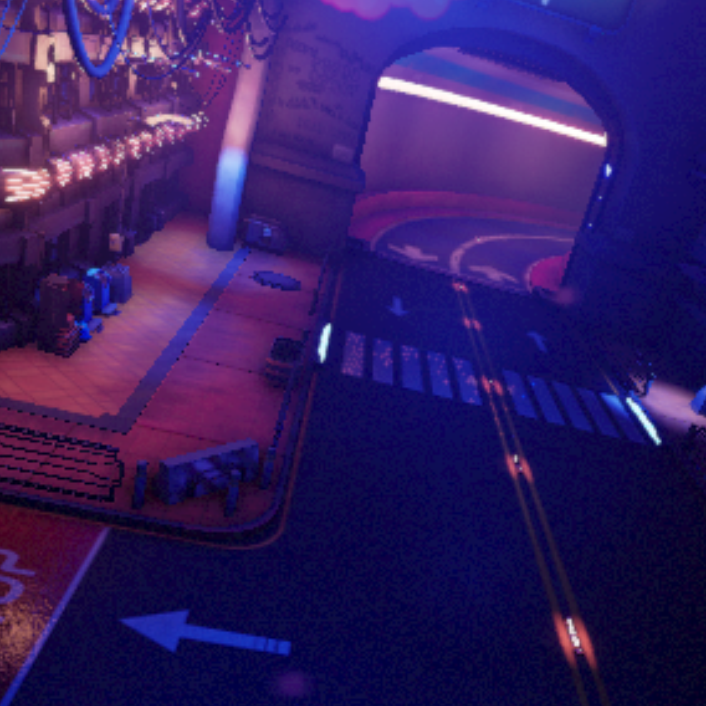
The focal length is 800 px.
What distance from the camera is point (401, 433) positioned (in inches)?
930

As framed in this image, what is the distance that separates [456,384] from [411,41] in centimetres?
1932

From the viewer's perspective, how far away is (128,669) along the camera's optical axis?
12.7 metres

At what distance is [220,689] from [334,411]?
12.1 m

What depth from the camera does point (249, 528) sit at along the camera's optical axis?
16.9 meters

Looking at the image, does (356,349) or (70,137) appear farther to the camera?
(356,349)

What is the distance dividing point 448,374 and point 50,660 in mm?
19326

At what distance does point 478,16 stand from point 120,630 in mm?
32001

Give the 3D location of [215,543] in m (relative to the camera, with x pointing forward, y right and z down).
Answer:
(16.47, -2.78, 4.01)

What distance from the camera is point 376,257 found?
44086 millimetres

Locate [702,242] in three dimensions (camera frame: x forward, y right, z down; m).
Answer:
(37.74, 16.98, -5.19)

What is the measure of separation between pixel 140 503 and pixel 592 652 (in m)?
9.86

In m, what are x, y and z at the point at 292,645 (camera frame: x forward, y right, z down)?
(13.97, -1.06, 5.32)

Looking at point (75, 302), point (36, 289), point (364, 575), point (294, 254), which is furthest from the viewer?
point (294, 254)

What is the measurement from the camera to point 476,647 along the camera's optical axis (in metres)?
14.9

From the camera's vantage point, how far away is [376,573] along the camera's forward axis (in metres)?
16.6

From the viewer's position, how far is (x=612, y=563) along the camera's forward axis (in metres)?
19.1

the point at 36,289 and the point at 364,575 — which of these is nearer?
the point at 364,575

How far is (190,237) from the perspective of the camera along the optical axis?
37.9 meters

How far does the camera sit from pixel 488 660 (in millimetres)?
14601

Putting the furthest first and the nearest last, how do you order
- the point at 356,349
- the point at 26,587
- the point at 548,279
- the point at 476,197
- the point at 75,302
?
the point at 476,197 → the point at 548,279 → the point at 356,349 → the point at 75,302 → the point at 26,587

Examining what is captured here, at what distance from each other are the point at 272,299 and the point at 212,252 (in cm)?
557

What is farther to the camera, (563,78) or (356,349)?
(563,78)
